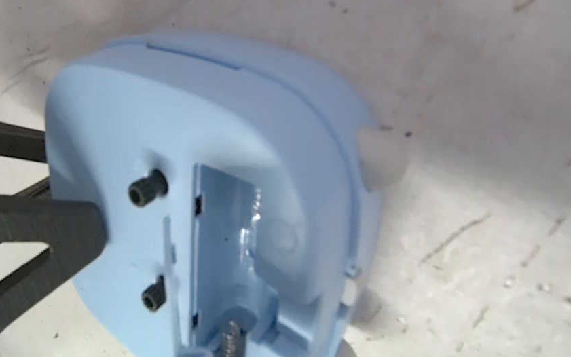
- is the camera less than 4.7 cm away from the spot at (402, 92)
Yes or no?
- No.
- What is the depth value of the spot at (534, 10)?
- About 10 cm.
- Depth of the spot at (309, 282) from the viewer?
- About 10 cm.
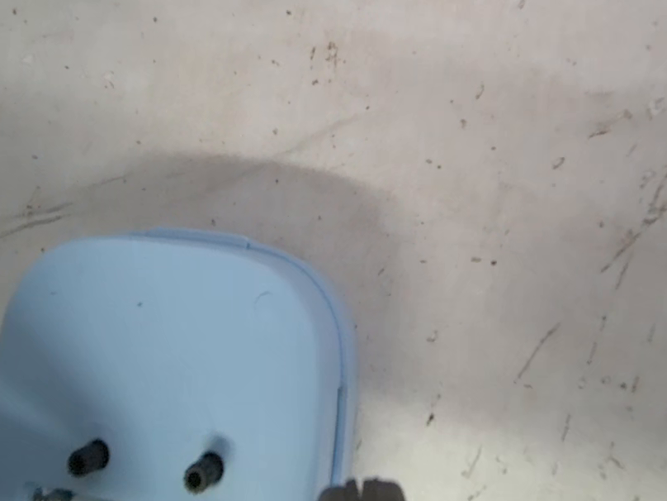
- is the camera less than 40 cm away from the spot at (7, 87)
Yes or no?
- Yes.
- What is the depth value of the spot at (316, 381)?
- About 13 cm.
- Depth of the spot at (581, 102) from the viewer?
- About 15 cm.
